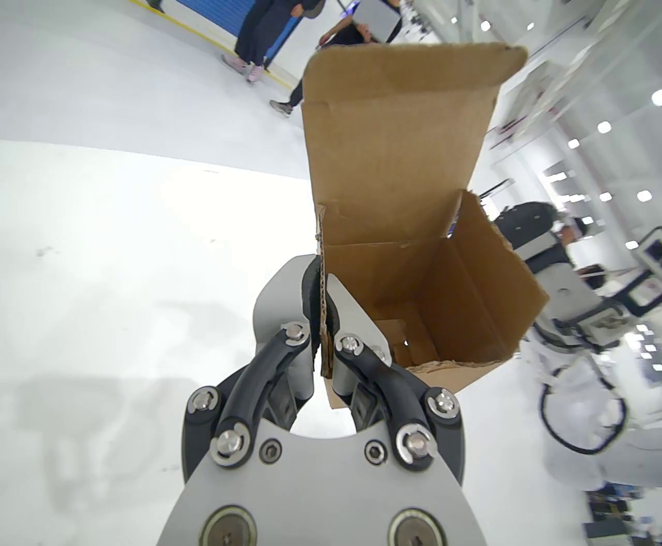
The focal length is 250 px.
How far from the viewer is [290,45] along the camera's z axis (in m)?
2.813

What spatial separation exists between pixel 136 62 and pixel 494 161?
21.755 ft

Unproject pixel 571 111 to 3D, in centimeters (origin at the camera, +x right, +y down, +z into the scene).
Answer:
(489.7, -327.8, 435.3)

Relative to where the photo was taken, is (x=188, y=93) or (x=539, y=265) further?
(x=188, y=93)

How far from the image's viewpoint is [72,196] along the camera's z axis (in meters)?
0.238

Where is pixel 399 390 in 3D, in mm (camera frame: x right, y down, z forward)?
(23, 33, 72)

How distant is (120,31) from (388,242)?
230.7 cm

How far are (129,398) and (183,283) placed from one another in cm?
12.8

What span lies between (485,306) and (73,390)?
0.305 m

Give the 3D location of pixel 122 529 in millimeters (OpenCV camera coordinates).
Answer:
(-145, 182, 157)

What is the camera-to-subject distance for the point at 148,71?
1381 mm

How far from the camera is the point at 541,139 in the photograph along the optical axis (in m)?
4.927

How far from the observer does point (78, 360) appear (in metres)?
0.188

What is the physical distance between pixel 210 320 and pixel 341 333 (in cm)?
24.1

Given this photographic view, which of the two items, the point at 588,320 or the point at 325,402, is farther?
the point at 325,402

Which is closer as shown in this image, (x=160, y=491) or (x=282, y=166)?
(x=160, y=491)

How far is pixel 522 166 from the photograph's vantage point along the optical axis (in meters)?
5.139

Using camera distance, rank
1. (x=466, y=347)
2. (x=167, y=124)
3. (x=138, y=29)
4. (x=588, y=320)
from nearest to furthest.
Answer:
1. (x=466, y=347)
2. (x=588, y=320)
3. (x=167, y=124)
4. (x=138, y=29)

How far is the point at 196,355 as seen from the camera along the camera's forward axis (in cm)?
25.9

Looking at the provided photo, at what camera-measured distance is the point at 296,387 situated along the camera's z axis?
0.093 metres

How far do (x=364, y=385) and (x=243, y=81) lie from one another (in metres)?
3.035

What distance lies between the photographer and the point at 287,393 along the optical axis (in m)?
0.087

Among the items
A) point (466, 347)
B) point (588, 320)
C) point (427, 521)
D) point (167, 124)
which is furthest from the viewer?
point (167, 124)
